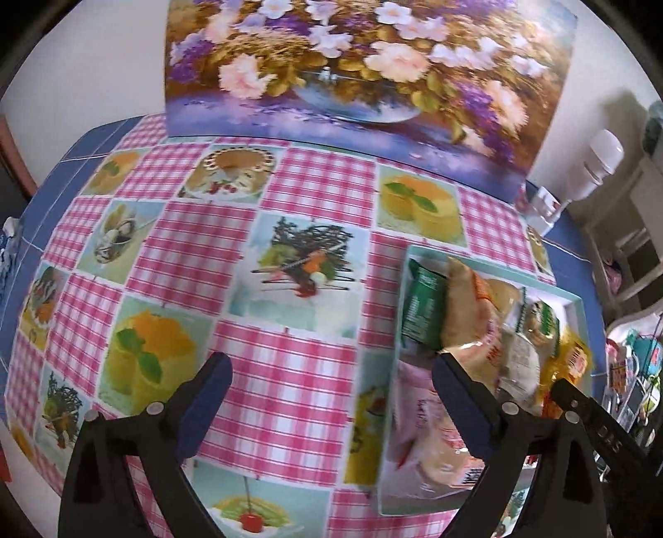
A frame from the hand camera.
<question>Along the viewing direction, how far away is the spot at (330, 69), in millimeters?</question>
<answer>Roughly 238 mm</answer>
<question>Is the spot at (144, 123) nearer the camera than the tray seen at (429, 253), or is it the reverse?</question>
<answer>The tray seen at (429, 253)</answer>
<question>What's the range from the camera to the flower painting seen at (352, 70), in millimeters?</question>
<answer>Roughly 235 mm</answer>
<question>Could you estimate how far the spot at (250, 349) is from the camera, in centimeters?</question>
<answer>Roughly 20.0 cm</answer>
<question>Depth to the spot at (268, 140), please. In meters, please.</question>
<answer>Roughly 0.322 m</answer>
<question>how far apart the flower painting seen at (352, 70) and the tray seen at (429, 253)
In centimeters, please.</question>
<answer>Roughly 25.0 cm</answer>
